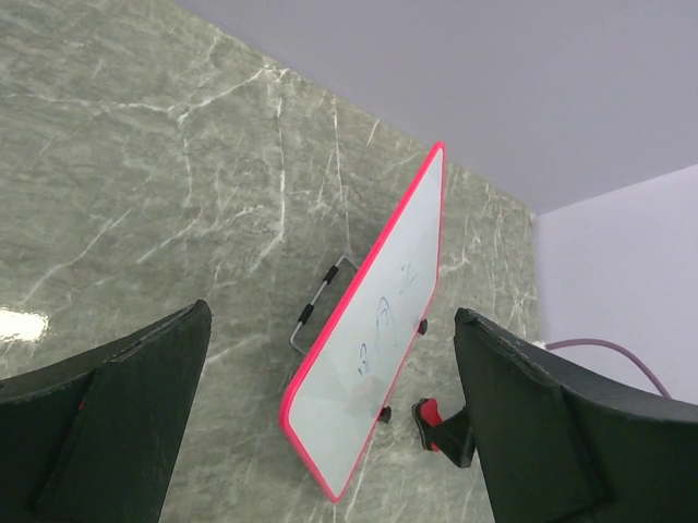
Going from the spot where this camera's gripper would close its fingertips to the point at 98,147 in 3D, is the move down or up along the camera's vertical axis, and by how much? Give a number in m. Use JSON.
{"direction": "up", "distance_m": 0.139}

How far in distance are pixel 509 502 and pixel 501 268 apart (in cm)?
81.2

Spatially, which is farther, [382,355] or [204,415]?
[382,355]

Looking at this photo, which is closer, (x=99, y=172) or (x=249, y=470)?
(x=99, y=172)

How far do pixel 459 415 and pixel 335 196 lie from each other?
1.121 ft

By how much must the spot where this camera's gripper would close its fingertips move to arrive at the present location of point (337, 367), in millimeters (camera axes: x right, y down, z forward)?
(-3, 71, 215)

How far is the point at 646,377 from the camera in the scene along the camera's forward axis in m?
0.782

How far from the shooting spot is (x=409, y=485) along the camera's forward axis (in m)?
0.594

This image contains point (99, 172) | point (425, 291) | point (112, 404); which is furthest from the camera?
point (425, 291)

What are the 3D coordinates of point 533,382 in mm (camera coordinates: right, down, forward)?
(39, 25, 88)

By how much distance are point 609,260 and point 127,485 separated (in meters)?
0.987

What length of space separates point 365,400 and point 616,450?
438 millimetres

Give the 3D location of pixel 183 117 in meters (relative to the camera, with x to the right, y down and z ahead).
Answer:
(-0.194, -0.175, 0.504)

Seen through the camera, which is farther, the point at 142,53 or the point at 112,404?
the point at 142,53

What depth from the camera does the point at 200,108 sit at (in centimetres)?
52.0

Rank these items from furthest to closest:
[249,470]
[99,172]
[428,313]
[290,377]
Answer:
[428,313], [290,377], [249,470], [99,172]

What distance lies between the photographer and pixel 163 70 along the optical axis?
50.0cm

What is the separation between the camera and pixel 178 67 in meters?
0.514

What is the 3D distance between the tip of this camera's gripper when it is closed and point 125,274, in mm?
354

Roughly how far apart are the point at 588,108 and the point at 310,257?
509 millimetres

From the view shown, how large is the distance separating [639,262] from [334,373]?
761 mm

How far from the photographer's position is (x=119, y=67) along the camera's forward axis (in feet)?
1.538

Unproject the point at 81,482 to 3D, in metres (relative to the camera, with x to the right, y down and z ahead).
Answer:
(-0.050, 0.041, 0.079)

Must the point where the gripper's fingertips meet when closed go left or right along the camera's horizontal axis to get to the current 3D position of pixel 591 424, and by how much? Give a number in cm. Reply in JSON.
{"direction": "right", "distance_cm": 4.5}

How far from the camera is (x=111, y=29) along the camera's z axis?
18.61 inches

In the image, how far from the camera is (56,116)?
1.377ft

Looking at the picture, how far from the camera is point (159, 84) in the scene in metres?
0.495
